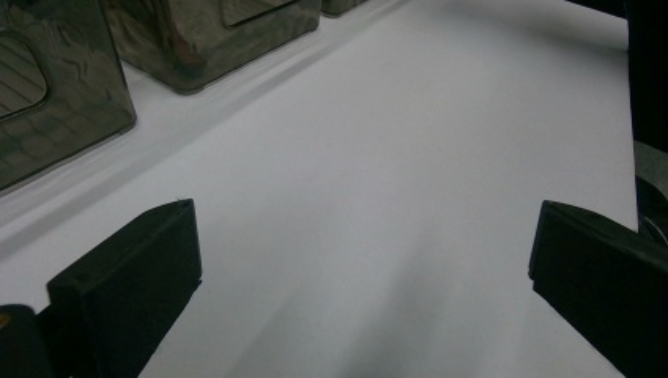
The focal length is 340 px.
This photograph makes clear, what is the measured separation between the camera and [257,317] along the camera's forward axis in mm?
134

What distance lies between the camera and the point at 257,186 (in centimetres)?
17.7

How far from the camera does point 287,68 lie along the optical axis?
0.256 metres

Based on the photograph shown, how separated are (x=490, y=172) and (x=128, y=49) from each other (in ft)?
0.783

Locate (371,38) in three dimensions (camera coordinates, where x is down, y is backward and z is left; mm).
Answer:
(-139, -315, -34)

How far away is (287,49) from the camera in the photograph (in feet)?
0.895

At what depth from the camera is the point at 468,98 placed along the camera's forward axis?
0.879 feet

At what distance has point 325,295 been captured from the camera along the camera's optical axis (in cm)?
14.4

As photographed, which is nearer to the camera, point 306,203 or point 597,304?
point 597,304

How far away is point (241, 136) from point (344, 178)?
0.215 feet

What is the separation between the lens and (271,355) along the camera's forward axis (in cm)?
12.5

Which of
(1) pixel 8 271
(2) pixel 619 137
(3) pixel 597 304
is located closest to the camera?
(3) pixel 597 304

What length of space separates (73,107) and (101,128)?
0.018 m

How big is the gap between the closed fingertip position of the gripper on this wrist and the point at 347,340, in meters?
0.055

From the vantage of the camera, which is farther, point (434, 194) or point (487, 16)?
point (487, 16)

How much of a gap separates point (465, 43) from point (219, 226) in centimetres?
30.3

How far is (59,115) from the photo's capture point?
15.1cm

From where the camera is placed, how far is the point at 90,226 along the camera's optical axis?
14.8 centimetres

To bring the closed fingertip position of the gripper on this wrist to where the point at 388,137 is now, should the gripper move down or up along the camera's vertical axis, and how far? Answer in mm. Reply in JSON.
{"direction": "up", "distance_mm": 40}

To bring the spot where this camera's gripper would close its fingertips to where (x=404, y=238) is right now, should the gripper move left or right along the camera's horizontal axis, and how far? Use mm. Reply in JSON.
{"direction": "right", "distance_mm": 25}

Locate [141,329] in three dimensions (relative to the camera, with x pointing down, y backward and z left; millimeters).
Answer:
(27, -65, 37)

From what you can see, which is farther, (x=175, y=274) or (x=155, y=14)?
(x=155, y=14)

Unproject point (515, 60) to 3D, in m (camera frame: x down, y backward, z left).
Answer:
(-0.124, -0.327, -0.175)

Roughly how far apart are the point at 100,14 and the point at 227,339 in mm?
145

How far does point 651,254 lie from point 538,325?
107mm

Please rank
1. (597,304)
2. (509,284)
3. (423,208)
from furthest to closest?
1. (423,208)
2. (509,284)
3. (597,304)

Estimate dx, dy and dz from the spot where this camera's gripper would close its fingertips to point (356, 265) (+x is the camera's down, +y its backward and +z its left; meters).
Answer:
(0.027, -0.042, -0.001)
